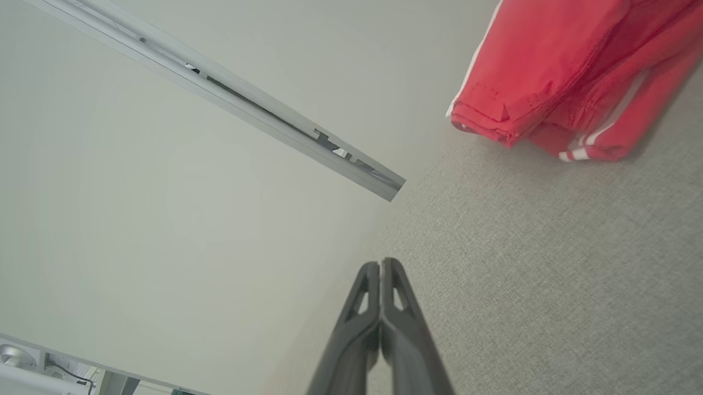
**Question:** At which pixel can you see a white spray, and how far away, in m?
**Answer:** I'd need a view that shows the white spray, and this one doesn't.

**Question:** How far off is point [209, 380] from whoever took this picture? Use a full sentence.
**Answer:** The distance from the camera to point [209, 380] is 1.002 meters.

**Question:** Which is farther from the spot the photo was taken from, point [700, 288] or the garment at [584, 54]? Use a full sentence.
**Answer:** Of point [700, 288] and the garment at [584, 54], the more remote from the camera is the garment at [584, 54].

